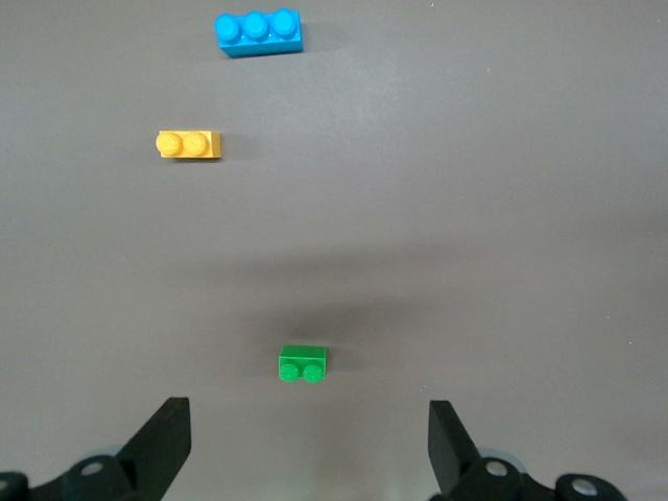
the spot at (x=513, y=299) compared to the spot at (x=525, y=16), nearer ... the spot at (x=525, y=16)
the spot at (x=488, y=201) depth value ... 531 millimetres
3D distance between the small green two-stud brick @ (x=303, y=362) and the spot at (x=488, y=201) ... 325 millimetres
3D dist the spot at (x=272, y=74) to the spot at (x=525, y=16) ... 314 millimetres
distance camera to the spot at (x=65, y=424) ... 607 millimetres
the small green two-stud brick @ (x=303, y=362) depth (from camera) ... 538 millimetres
